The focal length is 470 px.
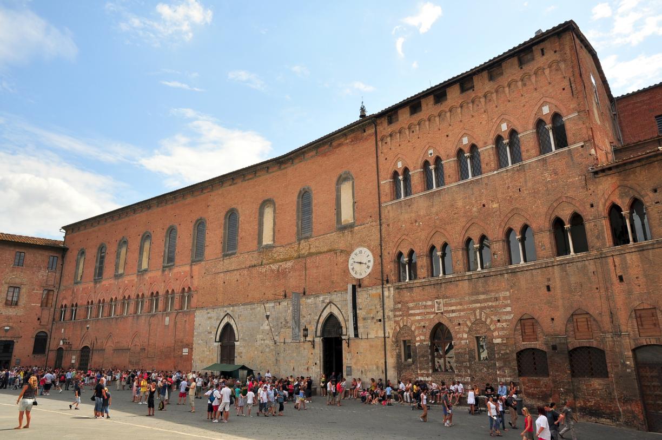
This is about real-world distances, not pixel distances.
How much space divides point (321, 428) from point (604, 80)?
20526mm

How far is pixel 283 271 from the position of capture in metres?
27.9

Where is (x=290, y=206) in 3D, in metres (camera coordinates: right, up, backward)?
(-2.45, 0.82, -28.83)

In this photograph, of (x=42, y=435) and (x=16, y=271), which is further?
(x=16, y=271)

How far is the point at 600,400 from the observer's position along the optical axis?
15.9 metres

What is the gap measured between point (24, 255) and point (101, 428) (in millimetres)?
34921

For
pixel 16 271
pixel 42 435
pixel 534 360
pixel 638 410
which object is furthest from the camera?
pixel 16 271

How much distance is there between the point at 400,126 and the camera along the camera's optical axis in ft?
80.3

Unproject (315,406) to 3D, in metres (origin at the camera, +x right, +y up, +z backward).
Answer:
(-0.70, -8.45, -21.56)

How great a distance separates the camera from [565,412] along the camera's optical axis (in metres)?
14.0

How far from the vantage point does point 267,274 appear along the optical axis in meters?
28.7

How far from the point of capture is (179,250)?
34.2 metres

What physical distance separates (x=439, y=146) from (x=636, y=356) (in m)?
11.7

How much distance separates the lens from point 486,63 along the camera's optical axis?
2106 cm

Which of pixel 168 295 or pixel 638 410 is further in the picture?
pixel 168 295

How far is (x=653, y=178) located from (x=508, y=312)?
686cm

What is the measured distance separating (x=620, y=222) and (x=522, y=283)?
4.04 m

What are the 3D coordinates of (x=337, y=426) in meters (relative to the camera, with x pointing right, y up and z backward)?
(0.22, -6.81, -15.65)

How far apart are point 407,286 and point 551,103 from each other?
9.91 metres

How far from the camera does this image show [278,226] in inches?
1147

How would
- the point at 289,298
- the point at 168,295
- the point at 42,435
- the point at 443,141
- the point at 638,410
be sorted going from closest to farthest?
1. the point at 42,435
2. the point at 638,410
3. the point at 443,141
4. the point at 289,298
5. the point at 168,295

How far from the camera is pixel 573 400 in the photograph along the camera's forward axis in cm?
1644

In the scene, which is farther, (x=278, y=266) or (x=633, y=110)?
(x=278, y=266)
